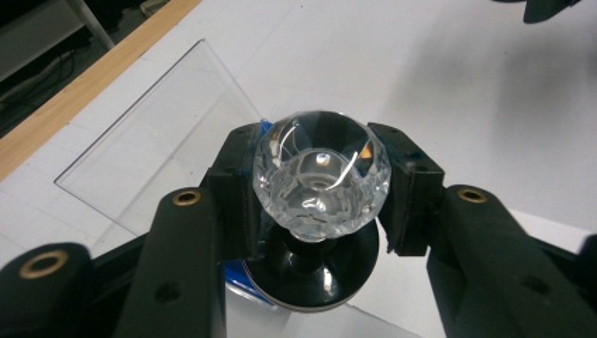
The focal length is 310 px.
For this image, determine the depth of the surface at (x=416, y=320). Maybe 7.2 in.
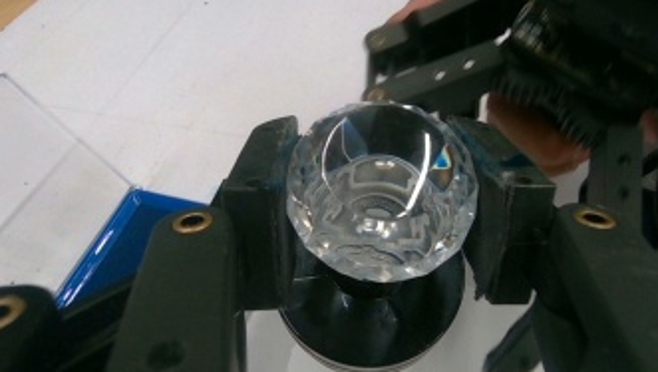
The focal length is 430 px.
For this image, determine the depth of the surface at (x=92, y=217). Maybe 10.5 in.
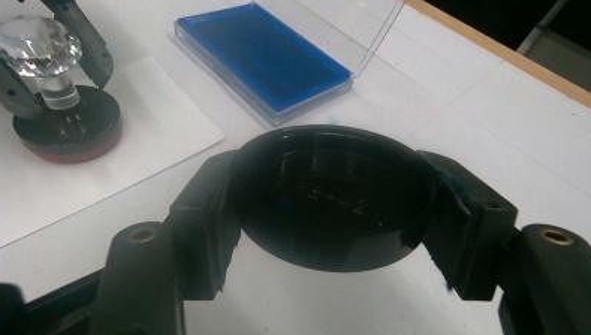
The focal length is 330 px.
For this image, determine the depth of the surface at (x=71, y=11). Maybe 6.9 in.
